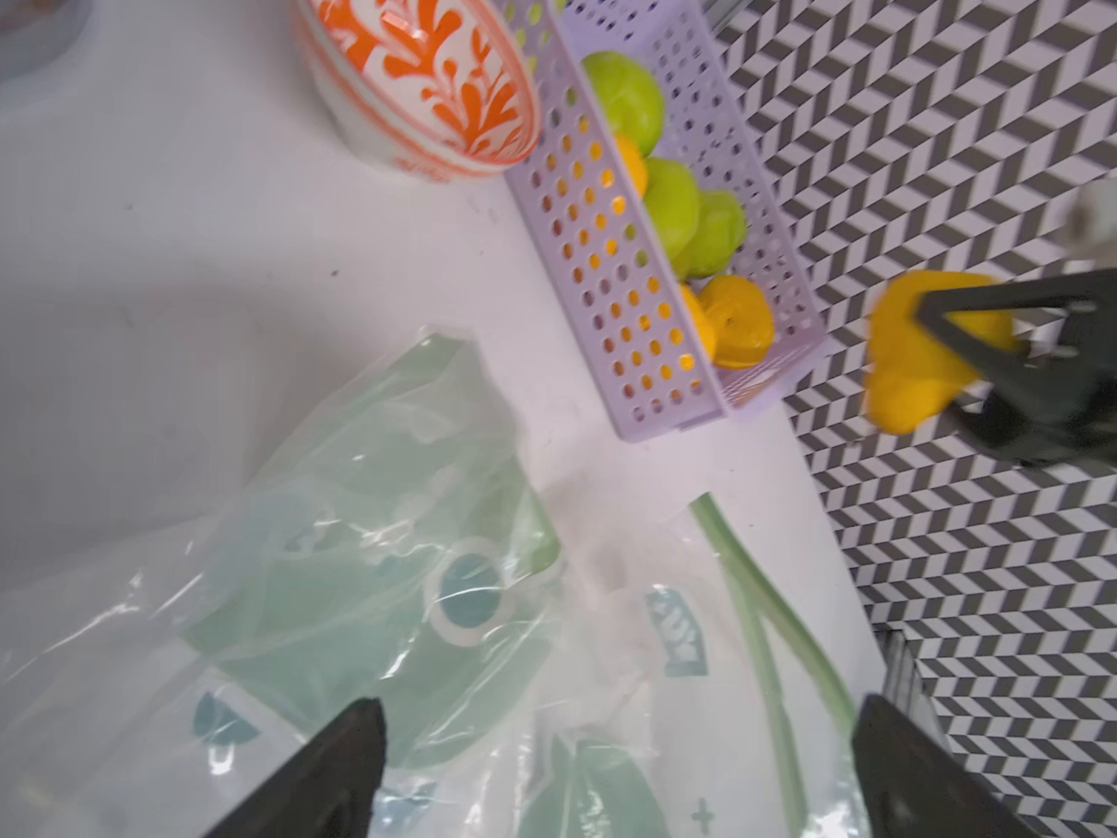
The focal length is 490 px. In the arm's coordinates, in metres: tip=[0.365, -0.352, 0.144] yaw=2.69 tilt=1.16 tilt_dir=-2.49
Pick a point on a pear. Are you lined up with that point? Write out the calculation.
Pear: pixel (910, 378)
Where the gripper would land, going straight down: (340, 706)
Error right in the image ≈ 0.203 m
Error up in the image ≈ 0.145 m
Image right, in the arm's axes = (cos(yaw), sin(yaw)) = (cos(2.69), sin(2.69)) = (-0.900, 0.436)
Image up, in the arm's axes = (-sin(yaw), cos(yaw)) = (-0.436, -0.900)
Move = error right * image right + error up * image up = 0.203 * (-0.900, 0.436) + 0.145 * (-0.436, -0.900) = (-0.246, -0.042) m
Target = tip + move = (0.365, -0.352) + (-0.246, -0.042) = (0.119, -0.394) m
Length of the move = sqrt((-0.246)^2 + (-0.042)^2) = 0.250 m
Lined up (within 0.02 m)? 0.250 >= 0.02, so no
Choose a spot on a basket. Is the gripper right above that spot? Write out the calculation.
Basket: pixel (610, 275)
Where the gripper would land, going straight down: (340, 706)
Error right in the image ≈ 0.081 m
Error up in the image ≈ 0.199 m
Image right, in the arm's axes = (cos(yaw), sin(yaw)) = (cos(2.69), sin(2.69)) = (-0.900, 0.436)
Image up, in the arm's axes = (-sin(yaw), cos(yaw)) = (-0.436, -0.900)
Move = error right * image right + error up * image up = 0.081 * (-0.900, 0.436) + 0.199 * (-0.436, -0.900) = (-0.160, -0.144) m
Target = tip + move = (0.365, -0.352) + (-0.160, -0.144) = (0.205, -0.496) m
Length of the move = sqrt((-0.160)^2 + (-0.144)^2) = 0.215 m
Lined up (within 0.02 m)? 0.215 >= 0.02, so no
